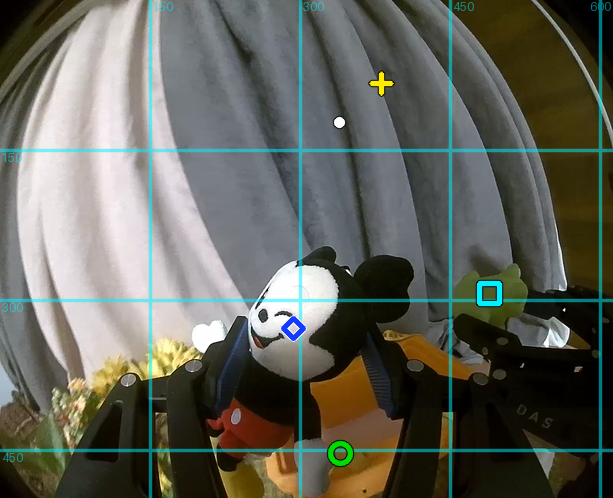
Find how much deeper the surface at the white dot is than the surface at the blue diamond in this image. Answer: By about 251 mm.
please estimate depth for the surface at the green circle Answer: 175 mm, roughly.
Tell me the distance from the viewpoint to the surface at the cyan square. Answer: Maybe 117 mm.
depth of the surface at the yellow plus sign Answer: That's 358 mm.
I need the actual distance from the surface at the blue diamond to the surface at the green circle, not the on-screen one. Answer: ~192 mm
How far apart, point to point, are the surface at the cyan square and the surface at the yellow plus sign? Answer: 451 mm
